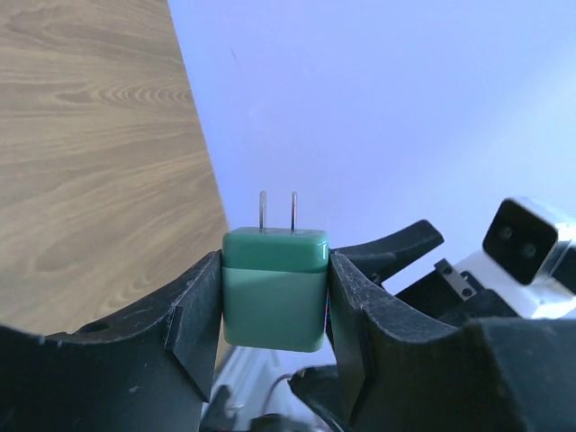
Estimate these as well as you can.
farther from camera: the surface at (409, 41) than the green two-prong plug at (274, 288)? Yes.
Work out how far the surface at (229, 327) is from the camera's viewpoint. 13.3 cm from the camera.
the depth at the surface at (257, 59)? I'd say 59.1 cm.
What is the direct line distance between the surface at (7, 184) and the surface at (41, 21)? Around 17.1 cm.
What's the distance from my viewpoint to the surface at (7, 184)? Depth: 28.0 cm.
